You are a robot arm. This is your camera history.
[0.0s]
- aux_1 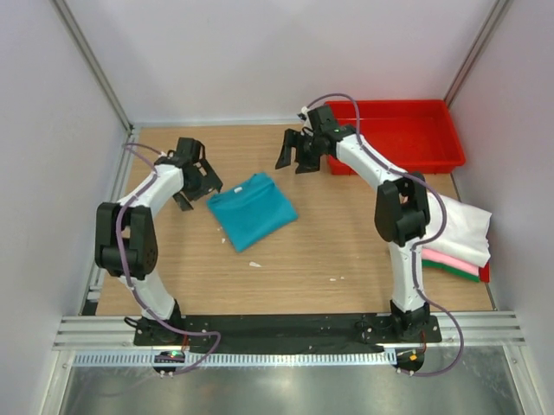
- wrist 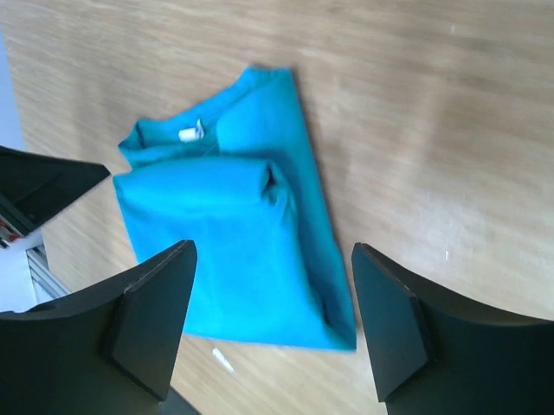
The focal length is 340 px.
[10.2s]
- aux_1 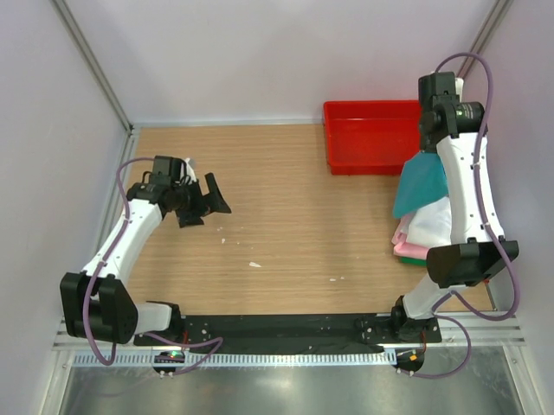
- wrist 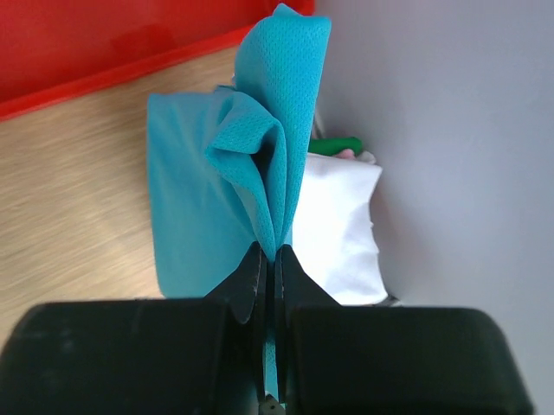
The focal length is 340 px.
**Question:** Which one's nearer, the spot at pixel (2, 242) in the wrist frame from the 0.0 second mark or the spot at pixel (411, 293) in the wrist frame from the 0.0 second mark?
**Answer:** The spot at pixel (411, 293) in the wrist frame from the 0.0 second mark is nearer the lens.

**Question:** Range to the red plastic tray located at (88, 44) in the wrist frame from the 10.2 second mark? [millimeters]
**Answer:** Approximately 365 millimeters.

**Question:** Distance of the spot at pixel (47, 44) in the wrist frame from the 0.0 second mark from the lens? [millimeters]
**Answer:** Estimated at 393 millimeters.

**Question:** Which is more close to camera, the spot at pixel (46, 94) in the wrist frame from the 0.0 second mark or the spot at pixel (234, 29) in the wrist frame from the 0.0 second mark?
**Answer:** The spot at pixel (234, 29) in the wrist frame from the 0.0 second mark, it seems.

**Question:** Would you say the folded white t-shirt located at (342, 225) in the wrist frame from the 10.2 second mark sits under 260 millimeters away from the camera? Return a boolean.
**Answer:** False

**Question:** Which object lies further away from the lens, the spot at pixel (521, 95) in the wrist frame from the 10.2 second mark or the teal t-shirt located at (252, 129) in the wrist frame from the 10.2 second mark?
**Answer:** The more distant is the spot at pixel (521, 95) in the wrist frame from the 10.2 second mark.

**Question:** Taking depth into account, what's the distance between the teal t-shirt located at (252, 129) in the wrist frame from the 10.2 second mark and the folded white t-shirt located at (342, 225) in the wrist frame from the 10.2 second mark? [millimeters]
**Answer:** Around 310 millimeters.

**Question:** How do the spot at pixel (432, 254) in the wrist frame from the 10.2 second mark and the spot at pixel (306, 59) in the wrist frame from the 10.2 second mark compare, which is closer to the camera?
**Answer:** The spot at pixel (306, 59) in the wrist frame from the 10.2 second mark is the nearer one.

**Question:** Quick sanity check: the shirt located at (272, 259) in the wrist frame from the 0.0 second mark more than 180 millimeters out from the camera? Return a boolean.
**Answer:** True

